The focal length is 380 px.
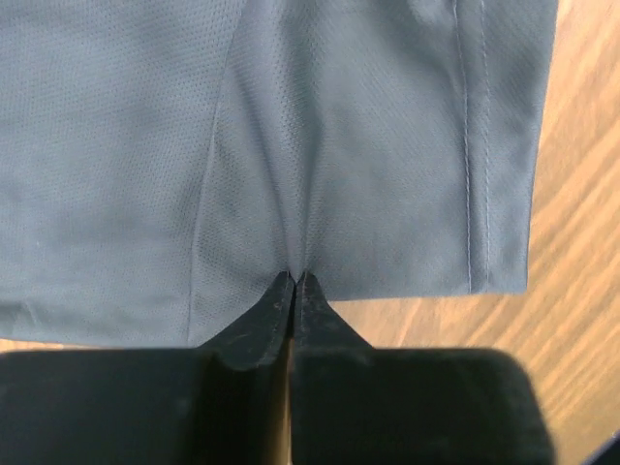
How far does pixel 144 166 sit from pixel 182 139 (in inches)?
0.67

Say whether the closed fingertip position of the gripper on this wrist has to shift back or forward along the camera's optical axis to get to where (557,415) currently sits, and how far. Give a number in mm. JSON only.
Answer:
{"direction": "forward", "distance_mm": 27}

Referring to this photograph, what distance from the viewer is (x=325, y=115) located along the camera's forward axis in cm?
12.1

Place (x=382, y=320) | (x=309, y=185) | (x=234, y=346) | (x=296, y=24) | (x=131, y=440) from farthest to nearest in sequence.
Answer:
(x=382, y=320) > (x=309, y=185) > (x=296, y=24) > (x=234, y=346) > (x=131, y=440)

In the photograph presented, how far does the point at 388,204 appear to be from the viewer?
134 mm

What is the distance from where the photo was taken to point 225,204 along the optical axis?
0.443 feet

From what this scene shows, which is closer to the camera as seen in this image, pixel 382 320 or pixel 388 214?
pixel 388 214

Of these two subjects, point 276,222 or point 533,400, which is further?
point 276,222

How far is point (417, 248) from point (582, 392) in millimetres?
110

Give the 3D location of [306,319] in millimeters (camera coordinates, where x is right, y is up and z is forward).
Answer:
(-2, -20, 95)

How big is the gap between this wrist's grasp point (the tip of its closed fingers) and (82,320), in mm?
93

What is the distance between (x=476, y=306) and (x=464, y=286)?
0.043ft

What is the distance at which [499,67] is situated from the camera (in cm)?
11.2

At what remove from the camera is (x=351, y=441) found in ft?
0.10

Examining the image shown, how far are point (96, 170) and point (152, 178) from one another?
0.02 m

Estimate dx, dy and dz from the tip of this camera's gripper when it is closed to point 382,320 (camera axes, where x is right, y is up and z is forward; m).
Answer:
(0.035, -0.018, 0.008)

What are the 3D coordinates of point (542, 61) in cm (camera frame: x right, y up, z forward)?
(6.7, 5.2, 11.0)

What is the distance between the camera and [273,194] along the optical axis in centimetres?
13.2

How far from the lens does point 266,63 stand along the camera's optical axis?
0.369 ft

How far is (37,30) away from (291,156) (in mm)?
84

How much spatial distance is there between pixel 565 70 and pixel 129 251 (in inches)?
6.30

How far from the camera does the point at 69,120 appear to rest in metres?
0.12

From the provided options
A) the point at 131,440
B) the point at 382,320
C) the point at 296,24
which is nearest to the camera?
the point at 131,440

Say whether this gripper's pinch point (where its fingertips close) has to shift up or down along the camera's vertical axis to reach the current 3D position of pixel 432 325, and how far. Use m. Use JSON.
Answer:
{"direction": "down", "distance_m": 0.020}

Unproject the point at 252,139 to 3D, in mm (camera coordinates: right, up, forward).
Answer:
(-20, 32, 126)

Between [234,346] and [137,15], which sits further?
[137,15]

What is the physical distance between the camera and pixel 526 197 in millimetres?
129
